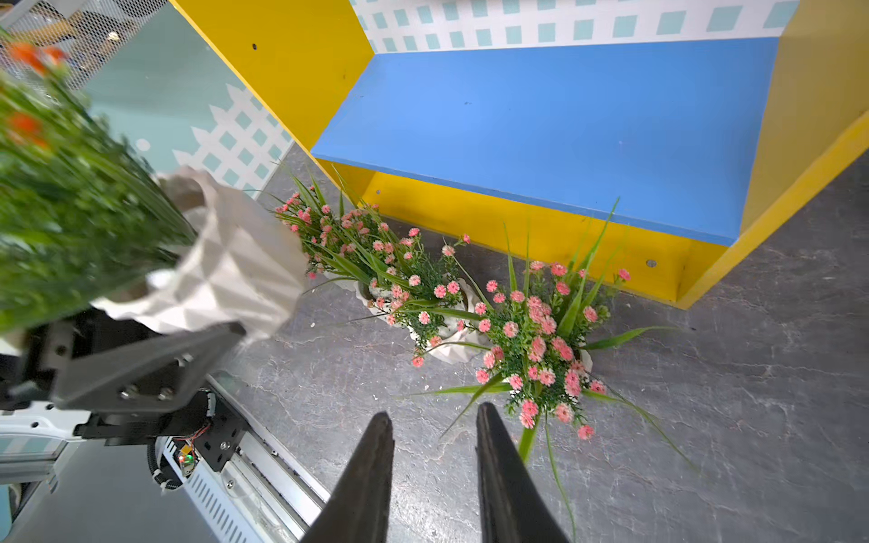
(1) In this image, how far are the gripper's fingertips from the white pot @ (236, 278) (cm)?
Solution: 13.7
